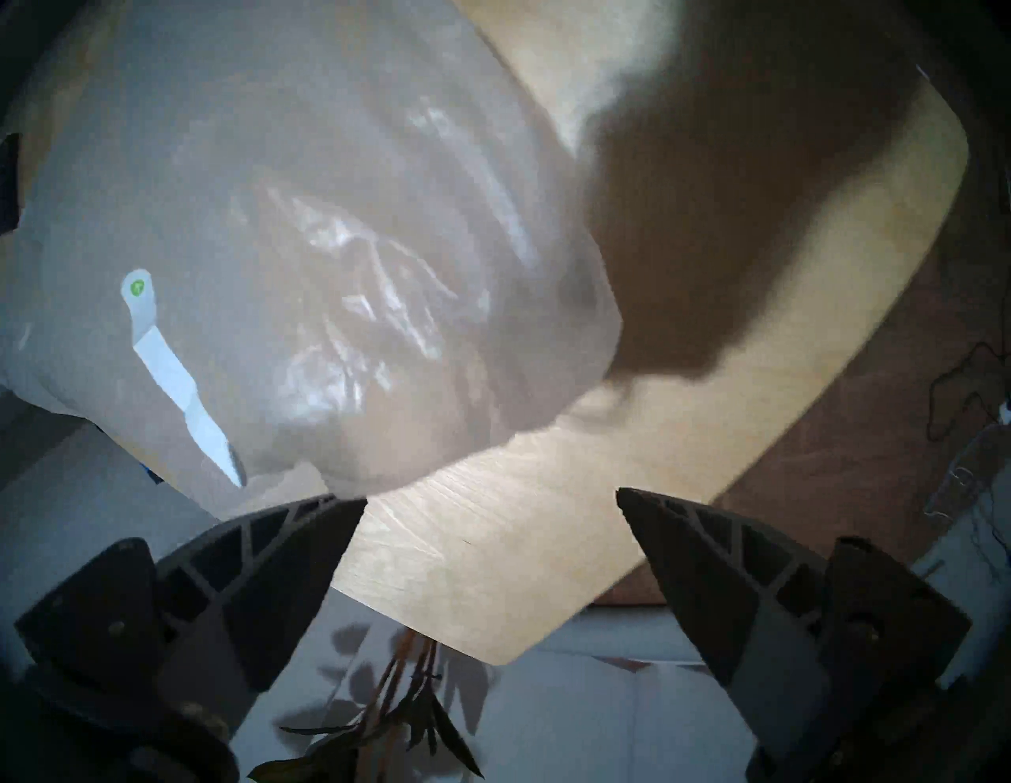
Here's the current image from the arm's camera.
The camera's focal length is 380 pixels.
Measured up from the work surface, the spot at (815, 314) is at 0.0 inches.
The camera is 7.9 inches above the work surface.
